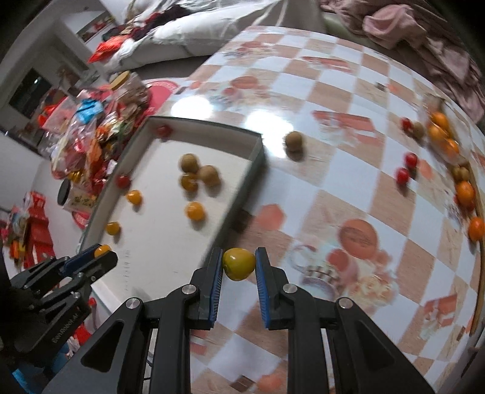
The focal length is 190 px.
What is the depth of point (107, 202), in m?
0.255
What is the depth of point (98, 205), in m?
0.239
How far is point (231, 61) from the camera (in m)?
0.313
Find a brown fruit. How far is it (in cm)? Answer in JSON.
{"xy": [293, 141], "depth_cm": 20.2}
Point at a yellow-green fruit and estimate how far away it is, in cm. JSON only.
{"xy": [238, 263], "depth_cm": 10.7}
